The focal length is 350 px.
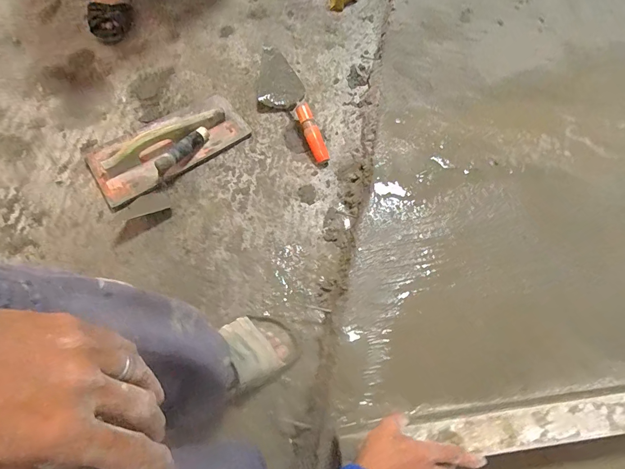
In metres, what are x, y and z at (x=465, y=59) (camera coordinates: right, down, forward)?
(0.361, -0.413, 0.833)

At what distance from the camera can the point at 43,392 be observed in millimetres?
165

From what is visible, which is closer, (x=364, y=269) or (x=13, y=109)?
(x=364, y=269)

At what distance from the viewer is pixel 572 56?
84.9 centimetres

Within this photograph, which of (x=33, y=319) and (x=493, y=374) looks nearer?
(x=33, y=319)

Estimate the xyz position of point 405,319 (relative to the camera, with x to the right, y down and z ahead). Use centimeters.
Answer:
(15.0, 13.9, 57.3)

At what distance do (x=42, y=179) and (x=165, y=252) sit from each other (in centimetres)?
33.8

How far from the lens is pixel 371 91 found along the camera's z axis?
827 mm

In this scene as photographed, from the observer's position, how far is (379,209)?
0.654 m

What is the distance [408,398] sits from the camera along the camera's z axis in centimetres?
52.3

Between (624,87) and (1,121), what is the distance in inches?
56.74

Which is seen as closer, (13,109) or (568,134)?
(568,134)

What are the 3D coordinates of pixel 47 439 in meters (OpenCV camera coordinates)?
(-0.121, 0.094, 0.161)

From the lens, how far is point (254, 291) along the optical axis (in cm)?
66.7

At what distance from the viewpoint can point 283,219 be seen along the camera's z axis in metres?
0.717

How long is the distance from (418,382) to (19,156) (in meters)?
0.972

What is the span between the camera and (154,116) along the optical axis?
85.3cm

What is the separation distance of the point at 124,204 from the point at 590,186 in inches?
37.29

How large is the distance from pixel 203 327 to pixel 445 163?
0.524 meters

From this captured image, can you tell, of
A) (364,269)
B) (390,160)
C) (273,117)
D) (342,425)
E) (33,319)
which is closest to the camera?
(33,319)

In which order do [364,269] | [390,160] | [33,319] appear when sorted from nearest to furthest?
[33,319] → [364,269] → [390,160]

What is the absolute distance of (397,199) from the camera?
2.184 feet

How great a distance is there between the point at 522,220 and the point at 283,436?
1.864 ft
